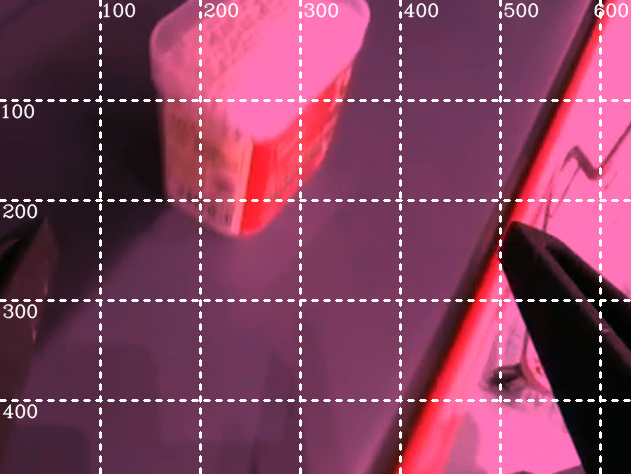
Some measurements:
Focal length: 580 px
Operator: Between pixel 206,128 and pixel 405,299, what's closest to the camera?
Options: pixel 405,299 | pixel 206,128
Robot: pixel 206,128
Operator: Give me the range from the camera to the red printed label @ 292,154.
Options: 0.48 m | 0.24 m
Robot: 0.24 m
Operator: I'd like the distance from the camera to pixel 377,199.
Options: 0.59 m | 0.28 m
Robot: 0.28 m
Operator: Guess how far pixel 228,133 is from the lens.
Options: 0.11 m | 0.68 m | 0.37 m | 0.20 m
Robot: 0.20 m
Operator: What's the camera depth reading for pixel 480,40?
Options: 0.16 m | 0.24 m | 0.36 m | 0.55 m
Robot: 0.36 m
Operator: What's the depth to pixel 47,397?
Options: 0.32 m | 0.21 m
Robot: 0.21 m
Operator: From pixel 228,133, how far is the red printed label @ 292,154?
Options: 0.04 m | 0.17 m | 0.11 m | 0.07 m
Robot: 0.04 m
